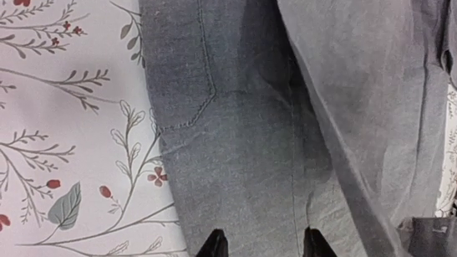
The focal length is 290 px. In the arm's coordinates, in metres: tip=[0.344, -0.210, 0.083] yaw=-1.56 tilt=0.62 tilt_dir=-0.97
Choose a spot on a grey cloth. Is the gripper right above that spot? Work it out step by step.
Grey cloth: pixel (220, 30)
Going straight down, the gripper lands at: (199, 173)
Gap right in the picture ≈ 0.014 m
Gap up in the picture ≈ 0.081 m
Picture right, in the arm's axes = (cos(yaw), sin(yaw)) = (cos(-1.56), sin(-1.56)) = (0.011, -1.000)
Picture up, in the arm's axes = (-sin(yaw), cos(yaw)) = (1.000, 0.011)
Move = gap right × picture right + gap up × picture up = 0.014 × (0.011, -1.000) + 0.081 × (1.000, 0.011) = (0.081, -0.013) m
Goal = tip + move = (0.344, -0.210) + (0.081, -0.013) = (0.425, -0.223) m
Distance to move = √(0.081² + (-0.013)²) = 0.082 m
Lined up (within 0.02 m)? 0.082 ≥ 0.02, so no
